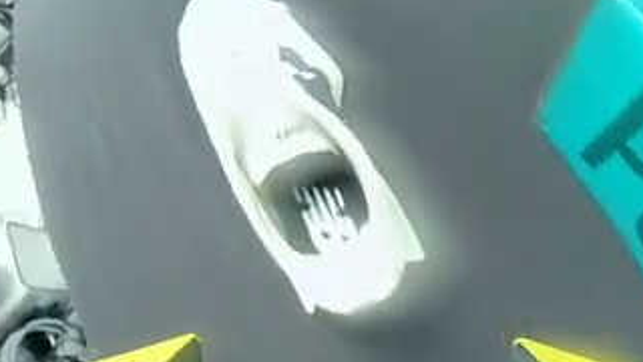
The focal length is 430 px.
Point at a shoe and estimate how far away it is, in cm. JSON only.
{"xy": [310, 192], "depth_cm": 28.1}
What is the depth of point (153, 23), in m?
0.385
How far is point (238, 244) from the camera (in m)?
0.316
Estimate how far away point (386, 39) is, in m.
0.343
